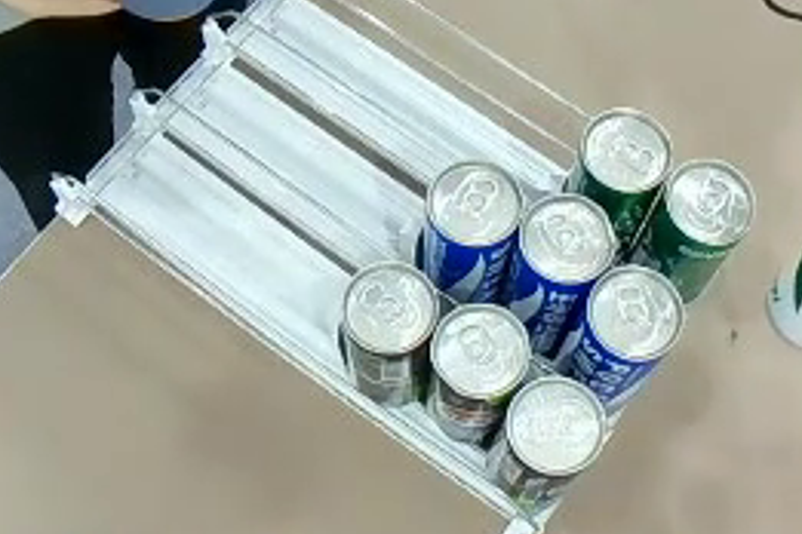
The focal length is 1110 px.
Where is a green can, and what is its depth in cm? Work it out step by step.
Pixel: (705, 216)
Edges: (661, 198), (730, 250)
Size in the image = √((730 − 661)² + (250 − 198)²) = 86 px
True size ≈ 4.7 cm
Depth = focal length × true size / size in the image = 1110 × 4.7 / 86 = 60.7 cm
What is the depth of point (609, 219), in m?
0.623
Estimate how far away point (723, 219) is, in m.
0.590
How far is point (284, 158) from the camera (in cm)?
73.6
